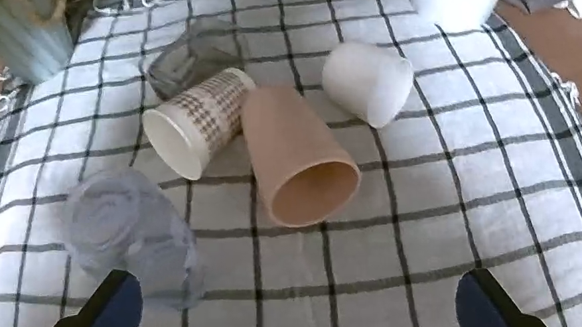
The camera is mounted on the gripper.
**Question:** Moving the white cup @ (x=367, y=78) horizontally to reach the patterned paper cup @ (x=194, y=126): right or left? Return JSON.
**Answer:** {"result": "left"}

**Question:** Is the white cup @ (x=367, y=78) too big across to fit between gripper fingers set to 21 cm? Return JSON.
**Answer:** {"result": false}

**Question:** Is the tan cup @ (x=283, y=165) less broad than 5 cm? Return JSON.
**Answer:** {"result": false}

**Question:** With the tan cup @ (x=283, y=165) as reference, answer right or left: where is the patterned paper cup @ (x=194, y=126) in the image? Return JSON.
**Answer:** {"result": "left"}

